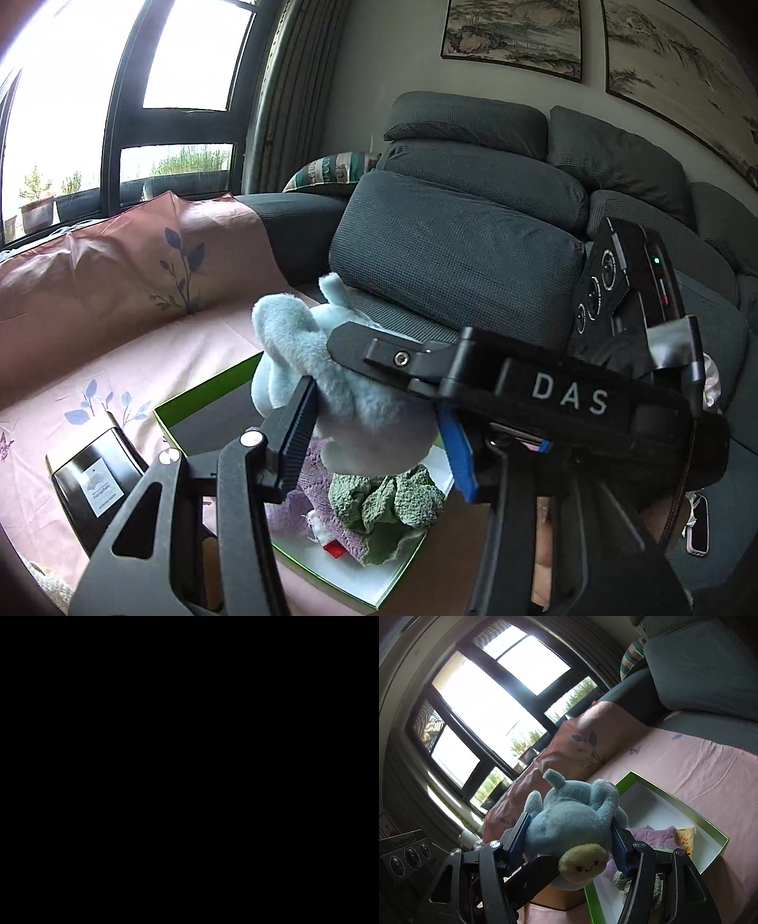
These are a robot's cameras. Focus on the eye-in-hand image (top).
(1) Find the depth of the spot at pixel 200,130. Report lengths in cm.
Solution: 92.4 centimetres
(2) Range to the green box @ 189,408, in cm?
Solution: 26.2 centimetres
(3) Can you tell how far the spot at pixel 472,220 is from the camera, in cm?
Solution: 68.9 centimetres
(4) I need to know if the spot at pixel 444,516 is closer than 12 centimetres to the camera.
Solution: nope
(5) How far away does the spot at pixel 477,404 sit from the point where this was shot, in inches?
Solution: 2.4 inches
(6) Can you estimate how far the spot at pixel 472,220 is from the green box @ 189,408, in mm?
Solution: 706 millimetres
